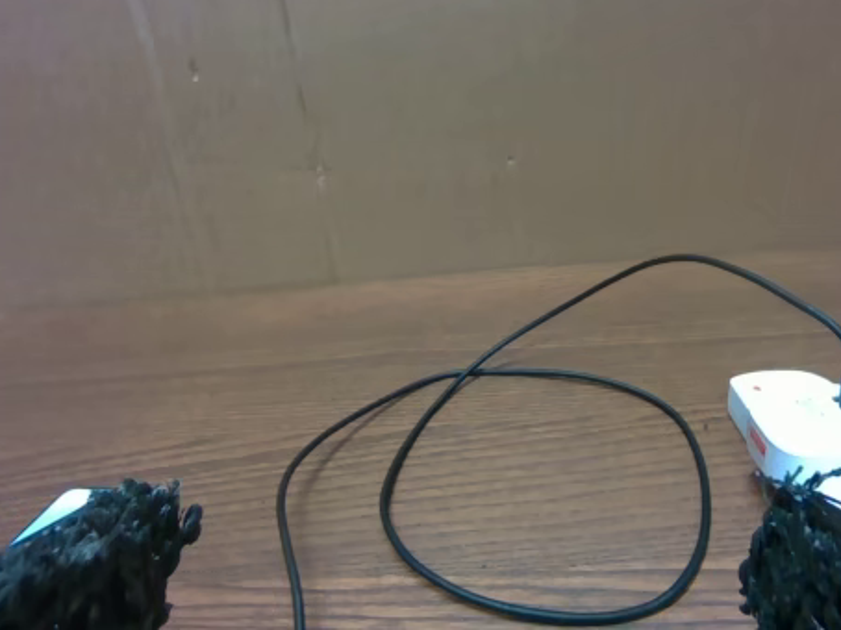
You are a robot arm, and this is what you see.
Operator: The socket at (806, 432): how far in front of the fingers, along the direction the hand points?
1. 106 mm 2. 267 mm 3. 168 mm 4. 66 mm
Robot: 3
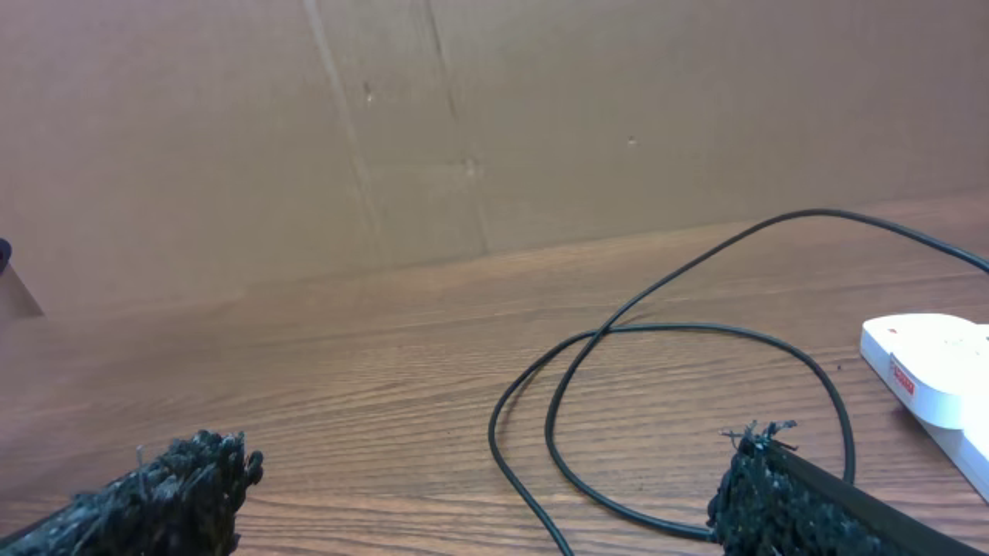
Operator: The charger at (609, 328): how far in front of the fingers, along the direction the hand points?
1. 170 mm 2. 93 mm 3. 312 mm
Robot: 3
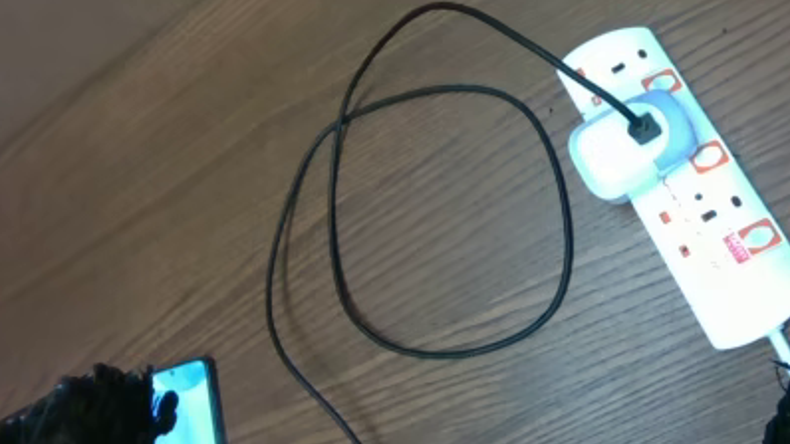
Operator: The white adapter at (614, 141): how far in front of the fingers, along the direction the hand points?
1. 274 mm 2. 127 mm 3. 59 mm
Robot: 1
